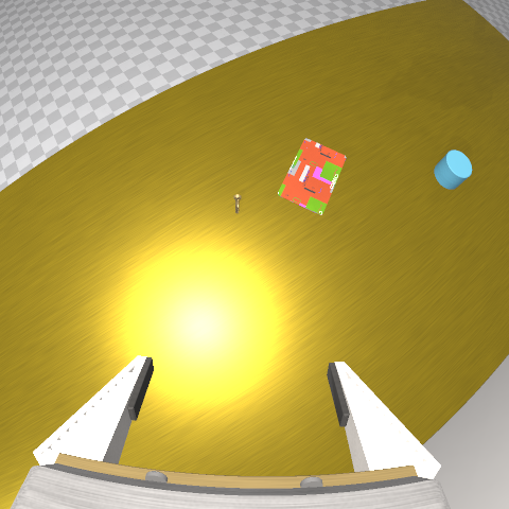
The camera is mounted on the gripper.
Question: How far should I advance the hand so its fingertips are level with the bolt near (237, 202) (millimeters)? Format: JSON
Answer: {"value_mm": 265}

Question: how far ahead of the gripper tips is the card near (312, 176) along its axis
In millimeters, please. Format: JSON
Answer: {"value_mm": 294}

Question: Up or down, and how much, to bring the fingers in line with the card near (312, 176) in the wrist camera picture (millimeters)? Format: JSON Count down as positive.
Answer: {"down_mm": -23}

